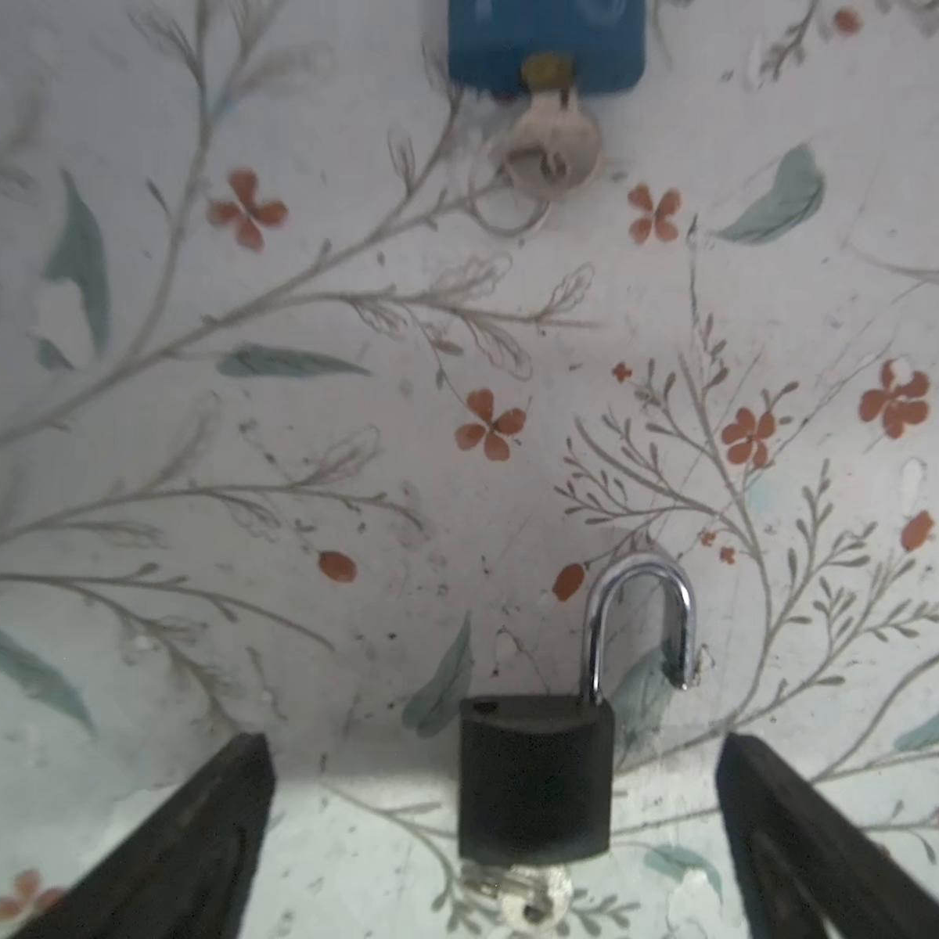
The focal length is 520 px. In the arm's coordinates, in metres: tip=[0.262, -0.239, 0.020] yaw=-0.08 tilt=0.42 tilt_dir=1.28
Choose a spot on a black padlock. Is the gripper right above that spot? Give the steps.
Black padlock: pixel (536, 785)
Spot straight below the gripper: (486, 738)
Error right in the picture ~ 0.010 m
Error up in the picture ~ -0.007 m
Picture right, in the arm's axes = (cos(yaw), sin(yaw)) = (cos(-0.08), sin(-0.08)) = (0.997, -0.080)
Picture up, in the arm's axes = (-sin(yaw), cos(yaw)) = (0.080, 0.997)
Move = error right * picture right + error up * picture up = 0.010 * (0.997, -0.080) + (-0.007) * (0.080, 0.997) = (0.009, -0.008) m
Target = tip + move = (0.262, -0.239) + (0.009, -0.008) = (0.271, -0.247) m
Distance to move = sqrt(0.009**2 + (-0.008)**2) = 0.012 m
Lined up (within 0.02 m)? 0.012 < 0.02, so yes
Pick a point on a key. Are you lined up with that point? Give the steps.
Key: pixel (524, 890)
Spot straight below the gripper: (486, 738)
Error right in the picture ~ 0.010 m
Error up in the picture ~ -0.040 m
Picture right, in the arm's axes = (cos(yaw), sin(yaw)) = (cos(-0.08), sin(-0.08)) = (0.997, -0.080)
Picture up, in the arm's axes = (-sin(yaw), cos(yaw)) = (0.080, 0.997)
Move = error right * picture right + error up * picture up = 0.010 * (0.997, -0.080) + (-0.040) * (0.080, 0.997) = (0.007, -0.041) m
Target = tip + move = (0.262, -0.239) + (0.007, -0.041) = (0.269, -0.280) m
Distance to move = sqrt(0.007**2 + (-0.041)**2) = 0.042 m
Lined up (within 0.02 m)? 0.042 >= 0.02, so no
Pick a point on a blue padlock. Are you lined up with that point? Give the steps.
Blue padlock: pixel (548, 40)
Spot straight below the gripper: (486, 738)
Error right in the picture ~ 0.012 m
Error up in the picture ~ 0.123 m
Picture right, in the arm's axes = (cos(yaw), sin(yaw)) = (cos(-0.08), sin(-0.08)) = (0.997, -0.080)
Picture up, in the arm's axes = (-sin(yaw), cos(yaw)) = (0.080, 0.997)
Move = error right * picture right + error up * picture up = 0.012 * (0.997, -0.080) + 0.123 * (0.080, 0.997) = (0.022, 0.122) m
Target = tip + move = (0.262, -0.239) + (0.022, 0.122) = (0.284, -0.117) m
Distance to move = sqrt(0.022**2 + 0.122**2) = 0.124 m
Lined up (within 0.02 m)? 0.124 >= 0.02, so no
